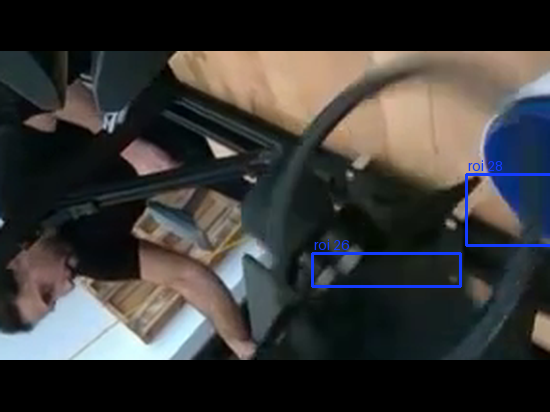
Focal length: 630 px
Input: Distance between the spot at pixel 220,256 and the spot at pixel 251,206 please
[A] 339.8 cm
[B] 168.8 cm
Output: [A]
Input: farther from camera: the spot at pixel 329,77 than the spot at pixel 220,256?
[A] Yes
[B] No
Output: [B]
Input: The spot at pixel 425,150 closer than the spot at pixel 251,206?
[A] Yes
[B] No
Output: [B]
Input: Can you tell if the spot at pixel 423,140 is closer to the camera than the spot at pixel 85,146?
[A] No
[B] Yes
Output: [B]
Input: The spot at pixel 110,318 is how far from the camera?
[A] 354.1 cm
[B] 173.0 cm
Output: [A]
